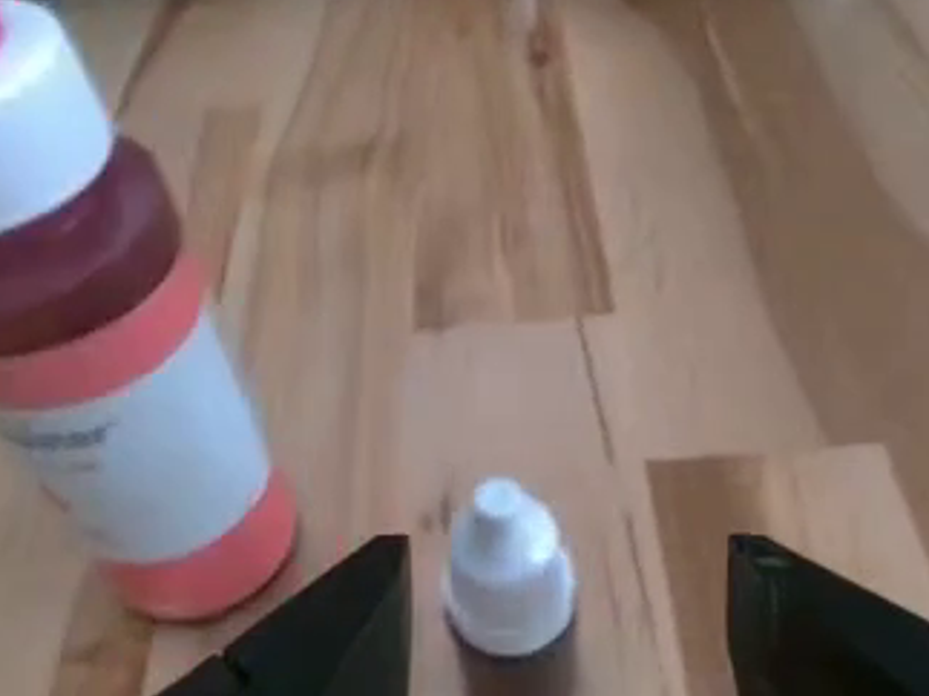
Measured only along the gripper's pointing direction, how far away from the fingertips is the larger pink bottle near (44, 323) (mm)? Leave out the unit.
6

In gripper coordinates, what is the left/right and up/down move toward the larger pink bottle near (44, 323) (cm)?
left 6.1, then up 2.8

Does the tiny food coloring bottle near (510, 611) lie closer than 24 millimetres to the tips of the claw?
yes

